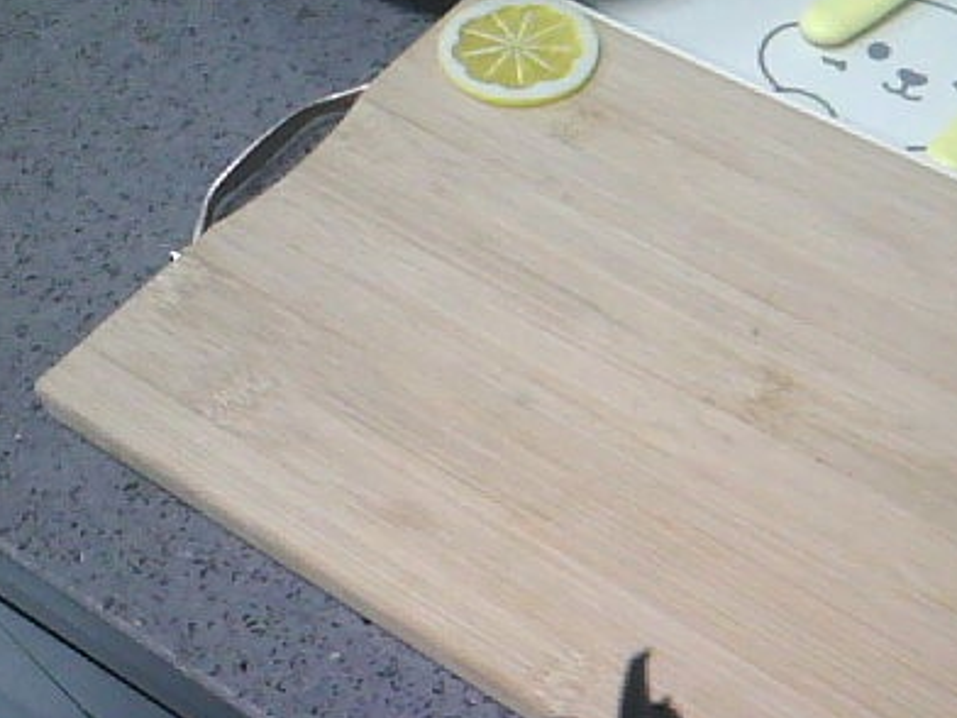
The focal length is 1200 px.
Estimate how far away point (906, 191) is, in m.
0.414
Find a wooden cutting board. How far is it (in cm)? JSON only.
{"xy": [638, 362], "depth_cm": 37.4}
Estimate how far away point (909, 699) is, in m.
0.317
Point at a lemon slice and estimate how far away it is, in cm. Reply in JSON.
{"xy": [513, 50], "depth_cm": 44.1}
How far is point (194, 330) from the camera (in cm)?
37.5
